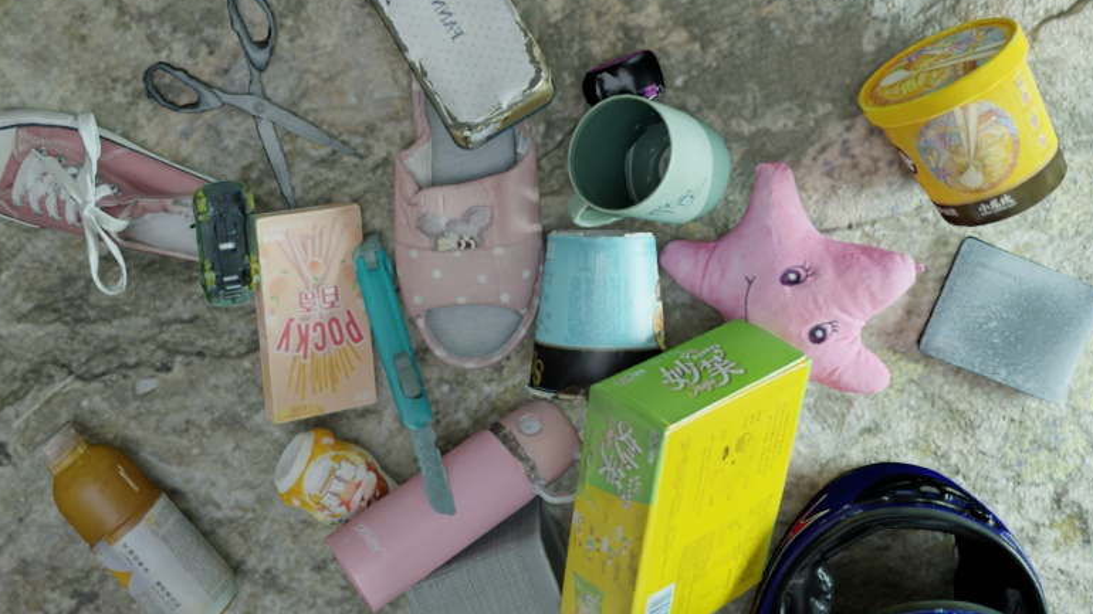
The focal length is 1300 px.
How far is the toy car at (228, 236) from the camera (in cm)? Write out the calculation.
Opposite edges: (222, 180), (227, 306)
Real size across the view ≈ 9.1 cm
Size in pixels = √((227 - 222)² + (306 - 180)²) = 126 px
Distance = focal length · real size / size in pixels = 1300 · 9.1 / 126 = 93.9 cm
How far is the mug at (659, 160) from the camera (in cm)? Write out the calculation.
Opposite edges: (567, 160), (730, 160)
Real size across the view ≈ 11.7 cm
Size in pixels = 730 - 567 = 163 px
Distance = focal length · real size / size in pixels = 1300 · 11.7 / 163 = 93.3 cm
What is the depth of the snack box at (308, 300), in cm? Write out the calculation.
Opposite edges: (303, 208), (322, 415)
Real size across the view ≈ 15.7 cm
Size in pixels = √((322 - 303)² + (415 - 208)²) = 208 px
Distance = focal length · real size / size in pixels = 1300 · 15.7 / 208 = 98.1 cm
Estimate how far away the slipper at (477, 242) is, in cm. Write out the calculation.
Opposite edges: (433, 106), (433, 353)
Real size across the view ≈ 18.4 cm
Size in pixels = 353 - 106 = 247 px
Distance = focal length · real size / size in pixels = 1300 · 18.4 / 247 = 96.8 cm
